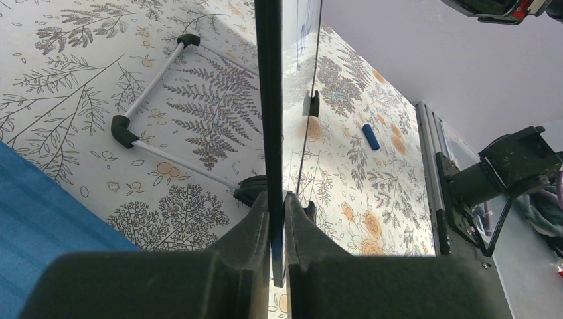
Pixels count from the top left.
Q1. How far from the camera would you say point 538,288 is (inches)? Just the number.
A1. 20.3

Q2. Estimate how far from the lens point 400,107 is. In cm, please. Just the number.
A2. 62.4

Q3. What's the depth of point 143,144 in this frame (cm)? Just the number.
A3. 20.4

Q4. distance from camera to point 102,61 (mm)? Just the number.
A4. 229

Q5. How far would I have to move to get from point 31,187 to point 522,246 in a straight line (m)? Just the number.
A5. 0.789

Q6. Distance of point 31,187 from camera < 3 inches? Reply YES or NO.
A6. NO

